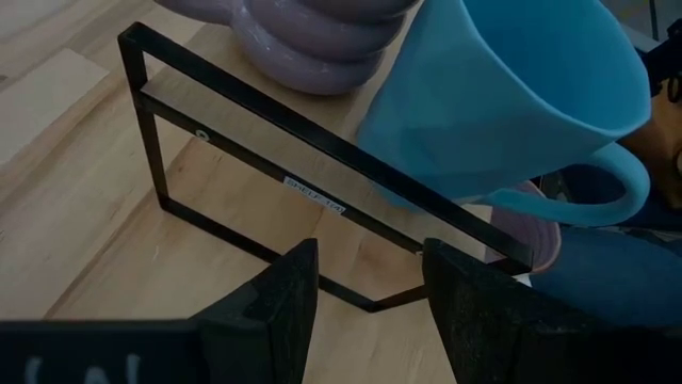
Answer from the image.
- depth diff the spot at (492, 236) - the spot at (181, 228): -5 in
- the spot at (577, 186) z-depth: 42 in
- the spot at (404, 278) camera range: 13 in
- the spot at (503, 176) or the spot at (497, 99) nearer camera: the spot at (497, 99)
